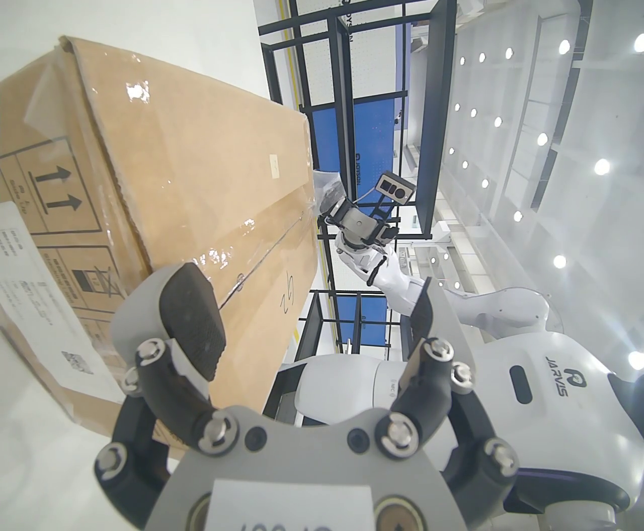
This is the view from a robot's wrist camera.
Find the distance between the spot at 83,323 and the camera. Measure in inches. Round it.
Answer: ~5 in.
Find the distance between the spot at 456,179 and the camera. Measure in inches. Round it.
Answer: ~227 in.
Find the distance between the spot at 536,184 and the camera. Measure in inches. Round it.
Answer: ~174 in.
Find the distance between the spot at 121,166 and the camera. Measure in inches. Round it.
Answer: ~3 in.
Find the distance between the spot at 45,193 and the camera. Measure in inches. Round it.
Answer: ~3 in.
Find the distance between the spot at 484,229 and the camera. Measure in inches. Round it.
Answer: ~201 in.
